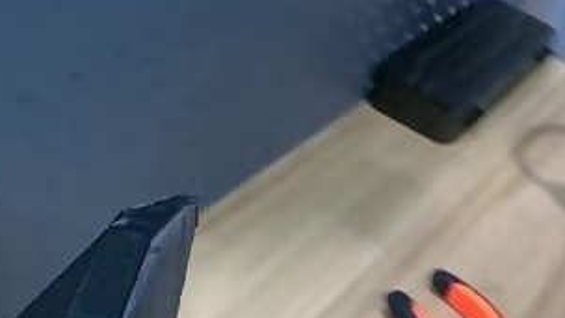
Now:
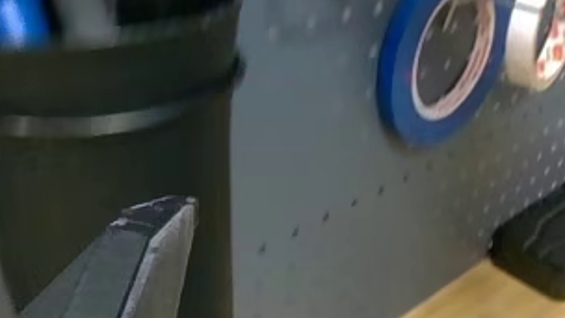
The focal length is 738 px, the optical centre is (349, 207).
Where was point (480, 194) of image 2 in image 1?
[356, 20]
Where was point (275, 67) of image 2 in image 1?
out of view
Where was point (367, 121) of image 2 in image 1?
out of view
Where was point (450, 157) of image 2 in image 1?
out of view
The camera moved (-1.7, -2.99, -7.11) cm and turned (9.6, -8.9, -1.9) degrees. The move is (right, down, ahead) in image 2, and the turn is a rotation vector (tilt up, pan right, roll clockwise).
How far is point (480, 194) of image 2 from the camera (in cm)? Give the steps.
Same point in image 1: (356, 20)
Lens distortion: small
Corrected for the turn = (356, 20) rotated by (-9.6, 8.9, 1.9) degrees = (474, 148)
Parallax in y = 148 - 194 = -46 px
Pixels from centre = 148 - 207 = -59 px
Depth = (focal length * move down - pixels from centre * move ahead) / parallax = (738 * (-2.99) - (-59) * (-7.11)) / (-46) = (-2206.62 - 419.49) / (-46) = -2626.11 / (-46) = 57.1 cm
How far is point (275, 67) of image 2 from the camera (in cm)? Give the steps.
Same point in image 1: out of view, so can't triangulate
Depth by eye: about 34.9 cm
